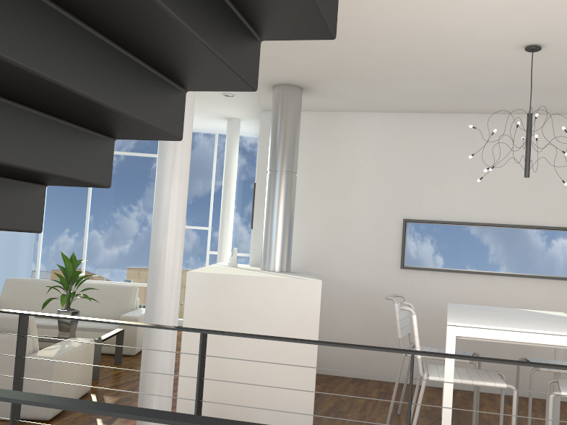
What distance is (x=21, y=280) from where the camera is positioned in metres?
6.18

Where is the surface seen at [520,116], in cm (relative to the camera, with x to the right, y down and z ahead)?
(188, -76, 505)

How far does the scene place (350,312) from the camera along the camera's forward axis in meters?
5.27

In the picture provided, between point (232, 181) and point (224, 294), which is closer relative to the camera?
point (224, 294)

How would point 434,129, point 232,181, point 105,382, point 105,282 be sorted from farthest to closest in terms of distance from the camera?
point 105,282
point 232,181
point 434,129
point 105,382

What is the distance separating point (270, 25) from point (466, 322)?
64.6 inches

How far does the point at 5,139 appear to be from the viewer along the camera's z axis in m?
1.65

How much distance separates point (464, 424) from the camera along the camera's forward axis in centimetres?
392

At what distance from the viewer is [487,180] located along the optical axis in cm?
508

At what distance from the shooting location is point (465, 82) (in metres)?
4.28

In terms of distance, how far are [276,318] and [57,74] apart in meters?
2.32

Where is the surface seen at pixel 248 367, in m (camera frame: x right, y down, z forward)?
(-0.19, 0.85, 3.51)

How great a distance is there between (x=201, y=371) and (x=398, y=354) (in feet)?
10.9

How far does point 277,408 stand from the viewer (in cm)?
350

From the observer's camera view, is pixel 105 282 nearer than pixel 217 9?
No

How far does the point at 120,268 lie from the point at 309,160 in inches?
138

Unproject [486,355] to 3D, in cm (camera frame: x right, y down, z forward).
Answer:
(159, 112, 497)

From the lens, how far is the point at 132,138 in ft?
6.98

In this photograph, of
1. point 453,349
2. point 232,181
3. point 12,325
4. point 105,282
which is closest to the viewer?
point 453,349

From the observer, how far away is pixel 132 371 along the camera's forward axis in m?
4.89

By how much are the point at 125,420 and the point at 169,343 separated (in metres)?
1.00

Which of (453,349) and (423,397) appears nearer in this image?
(453,349)

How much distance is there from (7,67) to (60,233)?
6965mm
